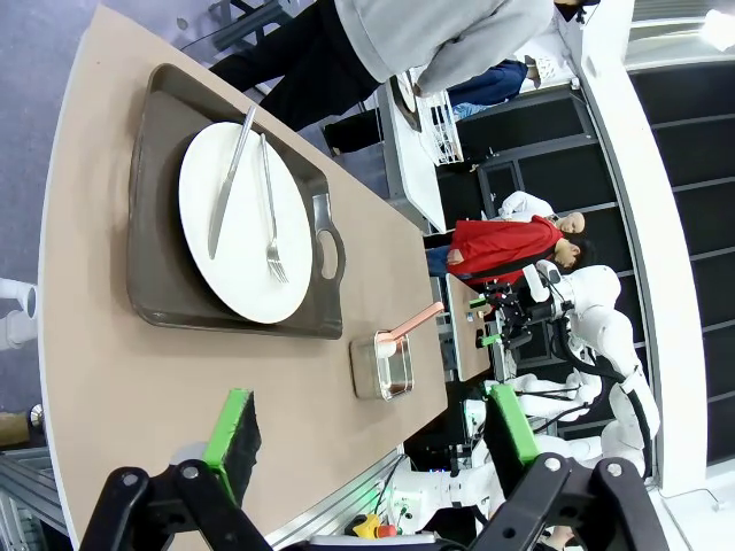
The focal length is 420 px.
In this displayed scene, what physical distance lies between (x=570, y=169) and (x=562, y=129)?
1.728ft

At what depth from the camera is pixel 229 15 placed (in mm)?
1967

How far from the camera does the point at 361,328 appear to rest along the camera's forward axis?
2.561 ft

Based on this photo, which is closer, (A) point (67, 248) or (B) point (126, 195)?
(A) point (67, 248)

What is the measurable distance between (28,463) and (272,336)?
83.1 cm

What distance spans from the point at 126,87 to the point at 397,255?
2.646ft

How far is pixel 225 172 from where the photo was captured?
469 mm

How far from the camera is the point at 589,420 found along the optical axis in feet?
13.634

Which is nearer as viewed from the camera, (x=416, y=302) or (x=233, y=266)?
(x=233, y=266)

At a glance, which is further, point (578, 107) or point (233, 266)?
point (578, 107)

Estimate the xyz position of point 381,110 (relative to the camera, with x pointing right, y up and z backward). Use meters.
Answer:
(0.055, 0.621, -1.431)

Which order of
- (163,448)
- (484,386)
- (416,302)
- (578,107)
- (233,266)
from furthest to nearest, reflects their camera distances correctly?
1. (578,107)
2. (484,386)
3. (416,302)
4. (233,266)
5. (163,448)

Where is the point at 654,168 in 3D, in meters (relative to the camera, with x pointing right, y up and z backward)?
(3.151, 1.246, -3.702)

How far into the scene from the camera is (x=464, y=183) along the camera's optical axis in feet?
16.231

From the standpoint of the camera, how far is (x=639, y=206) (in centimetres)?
376.5

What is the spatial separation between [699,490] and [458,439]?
3.429m

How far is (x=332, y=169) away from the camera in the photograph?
79.9 cm

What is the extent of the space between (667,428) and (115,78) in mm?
4833

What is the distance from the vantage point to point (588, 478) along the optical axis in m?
0.091

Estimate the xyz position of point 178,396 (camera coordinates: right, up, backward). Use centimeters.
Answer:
(-18.2, -11.1, -36.6)

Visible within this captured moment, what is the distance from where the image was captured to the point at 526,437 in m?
0.109

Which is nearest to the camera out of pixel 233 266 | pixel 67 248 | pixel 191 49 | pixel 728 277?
pixel 67 248

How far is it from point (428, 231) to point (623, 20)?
3.824 m
